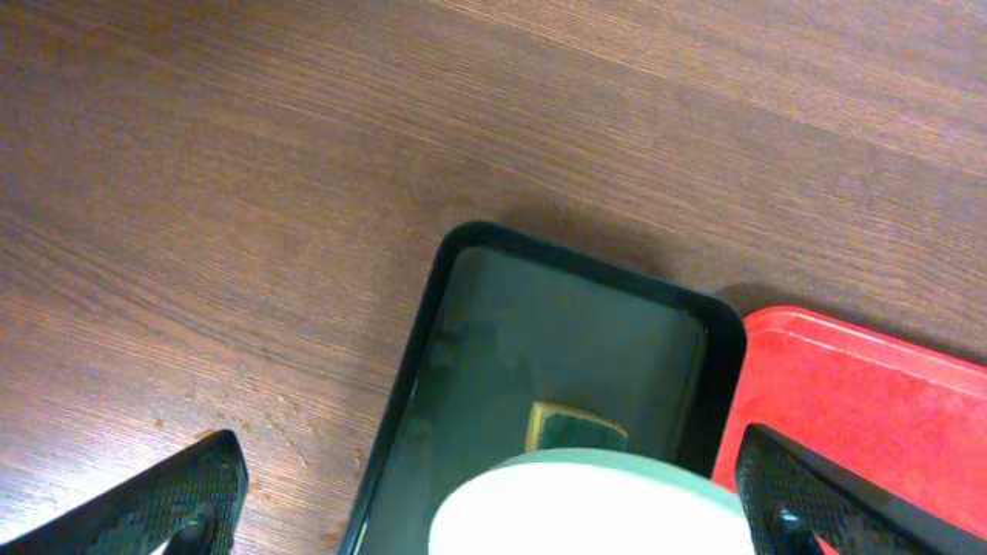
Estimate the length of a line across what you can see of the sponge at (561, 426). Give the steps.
Physical size ≈ 5.6 cm
Edge pixels: (529, 426), (619, 426)
Apparent size = 619 − 529 = 90 px
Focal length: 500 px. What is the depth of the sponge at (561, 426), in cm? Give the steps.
Distance = focal length × physical size / apparent size = 500 × 5.6 / 90 = 31.1 cm
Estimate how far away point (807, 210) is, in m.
0.348
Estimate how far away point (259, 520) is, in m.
0.306
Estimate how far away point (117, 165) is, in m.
0.332
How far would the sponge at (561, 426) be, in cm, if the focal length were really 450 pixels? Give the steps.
Distance = focal length × physical size / apparent size = 450 × 5.6 / 90 = 28.0 cm
